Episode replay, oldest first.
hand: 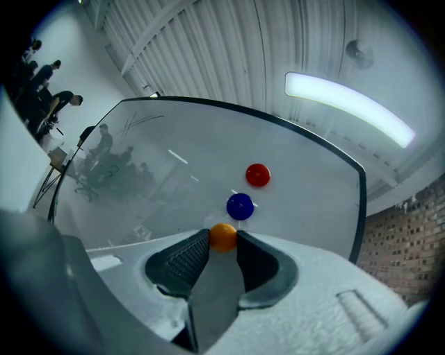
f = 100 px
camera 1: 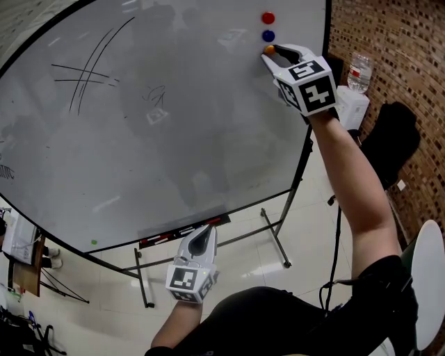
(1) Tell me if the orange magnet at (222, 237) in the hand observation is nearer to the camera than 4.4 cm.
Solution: No.
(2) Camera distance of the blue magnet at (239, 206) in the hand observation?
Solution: The depth is 10.2 cm.
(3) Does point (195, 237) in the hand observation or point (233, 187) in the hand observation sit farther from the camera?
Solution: I'd go with point (233, 187) in the hand observation.
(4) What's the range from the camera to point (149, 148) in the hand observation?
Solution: 15.9 cm.
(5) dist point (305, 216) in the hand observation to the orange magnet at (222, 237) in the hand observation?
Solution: Approximately 8.9 cm.
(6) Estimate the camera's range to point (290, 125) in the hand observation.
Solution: Looks like 14.5 cm.
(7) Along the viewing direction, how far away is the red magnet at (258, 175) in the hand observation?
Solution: Looks like 11.1 cm.
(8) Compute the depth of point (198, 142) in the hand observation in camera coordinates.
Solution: It's about 14.7 cm away.
